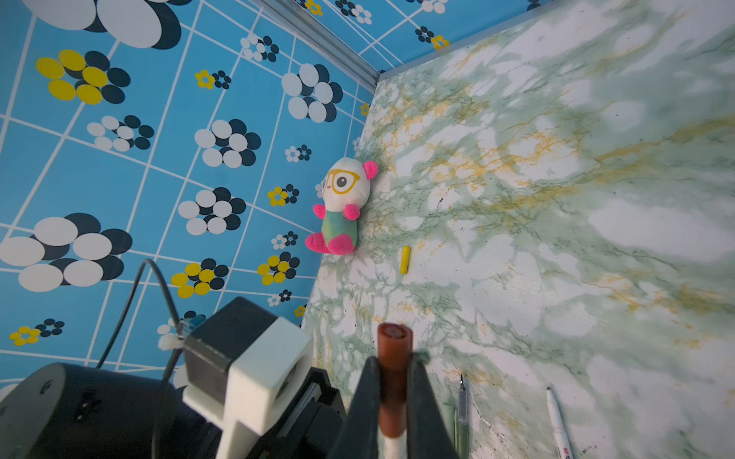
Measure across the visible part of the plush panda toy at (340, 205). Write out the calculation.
True size ~ 18.5 cm
Endpoints: (327, 253), (354, 159)
Size in the image = sqrt((354 - 327)**2 + (253 - 159)**2) = 98 px
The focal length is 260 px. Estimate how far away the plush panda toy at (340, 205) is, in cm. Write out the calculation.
Depth = focal length * true size / size in the image = 260 * 18.5 / 98 = 49.1 cm
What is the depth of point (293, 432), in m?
0.147
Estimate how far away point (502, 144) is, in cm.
33.4
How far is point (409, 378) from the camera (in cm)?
8.1
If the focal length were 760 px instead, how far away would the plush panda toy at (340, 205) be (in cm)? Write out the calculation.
Depth = focal length * true size / size in the image = 760 * 18.5 / 98 = 143.5 cm
